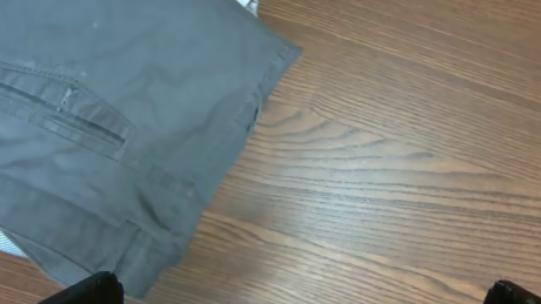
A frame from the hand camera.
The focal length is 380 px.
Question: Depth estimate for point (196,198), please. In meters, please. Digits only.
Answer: 0.320

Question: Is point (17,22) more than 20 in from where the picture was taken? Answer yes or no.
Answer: No

